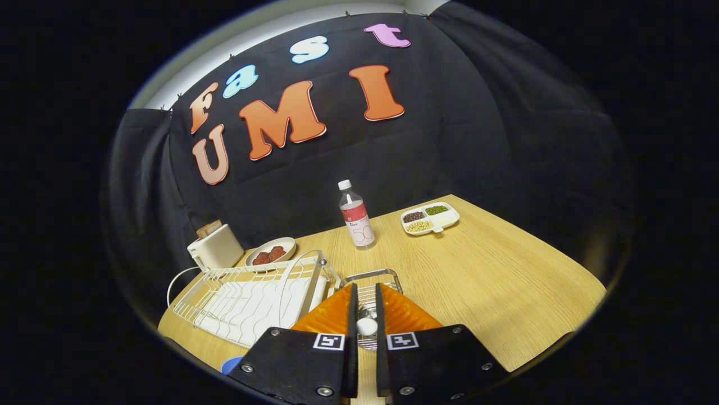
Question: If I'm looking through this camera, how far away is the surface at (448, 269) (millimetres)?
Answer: About 282 mm

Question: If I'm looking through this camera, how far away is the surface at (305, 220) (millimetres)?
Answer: About 709 mm

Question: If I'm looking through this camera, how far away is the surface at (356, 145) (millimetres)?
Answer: About 610 mm

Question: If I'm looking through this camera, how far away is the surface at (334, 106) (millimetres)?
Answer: About 558 mm

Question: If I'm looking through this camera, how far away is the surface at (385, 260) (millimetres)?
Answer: About 367 mm

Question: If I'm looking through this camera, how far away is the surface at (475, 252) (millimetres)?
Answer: About 292 mm

